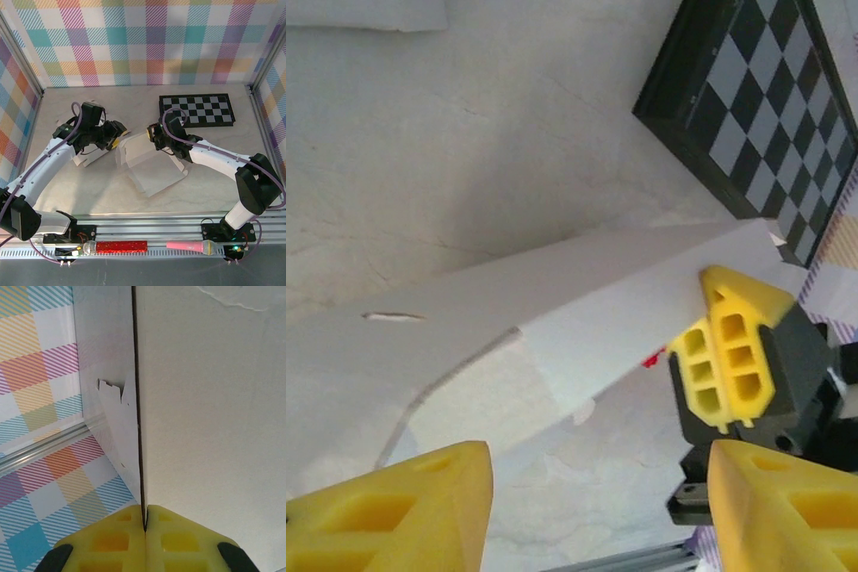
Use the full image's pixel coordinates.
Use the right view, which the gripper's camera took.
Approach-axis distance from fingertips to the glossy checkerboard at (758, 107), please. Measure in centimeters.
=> 36.4 cm in the pointing direction.
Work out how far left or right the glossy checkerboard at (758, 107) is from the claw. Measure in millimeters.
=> Best guess: 141 mm to the right.
